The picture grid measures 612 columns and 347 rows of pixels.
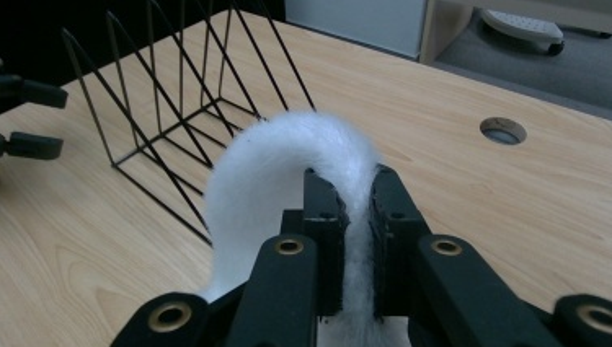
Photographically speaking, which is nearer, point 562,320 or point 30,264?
point 562,320

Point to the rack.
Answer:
(177,111)

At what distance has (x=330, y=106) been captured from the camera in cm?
44.6

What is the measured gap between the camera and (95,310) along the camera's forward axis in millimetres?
281

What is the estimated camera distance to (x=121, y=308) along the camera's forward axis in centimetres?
28.1

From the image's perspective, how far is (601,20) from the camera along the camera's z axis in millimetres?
1065

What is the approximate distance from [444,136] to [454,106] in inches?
2.38

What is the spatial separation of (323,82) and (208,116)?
16.2 centimetres

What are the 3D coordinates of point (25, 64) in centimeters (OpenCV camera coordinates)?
(-100.0, -39.1, 128.4)

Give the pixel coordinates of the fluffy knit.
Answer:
(332,147)

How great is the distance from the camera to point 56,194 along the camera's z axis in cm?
37.5

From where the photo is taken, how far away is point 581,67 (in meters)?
1.51

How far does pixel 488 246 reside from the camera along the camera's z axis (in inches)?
11.58

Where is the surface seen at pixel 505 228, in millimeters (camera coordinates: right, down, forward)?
(175, 49, 305)

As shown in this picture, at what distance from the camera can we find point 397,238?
0.08m

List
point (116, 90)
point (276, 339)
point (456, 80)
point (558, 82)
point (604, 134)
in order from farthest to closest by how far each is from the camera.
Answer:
point (558, 82)
point (116, 90)
point (456, 80)
point (604, 134)
point (276, 339)

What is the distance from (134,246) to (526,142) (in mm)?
409

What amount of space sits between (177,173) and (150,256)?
0.10m

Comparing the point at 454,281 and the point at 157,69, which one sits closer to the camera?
the point at 454,281
